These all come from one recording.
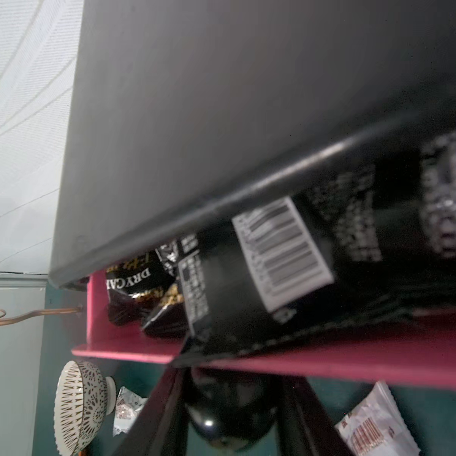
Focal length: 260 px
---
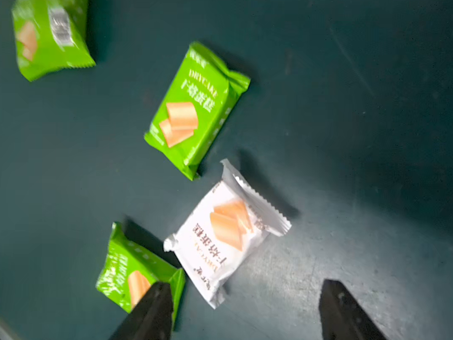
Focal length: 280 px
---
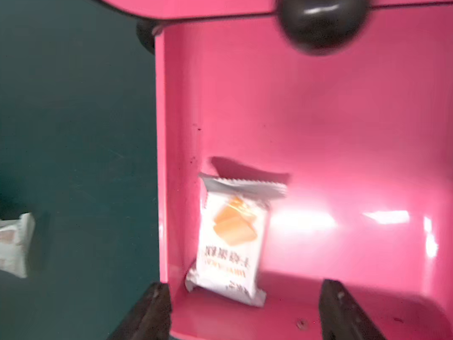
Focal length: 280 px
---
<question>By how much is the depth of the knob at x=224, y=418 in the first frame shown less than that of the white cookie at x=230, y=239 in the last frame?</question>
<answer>111 mm</answer>
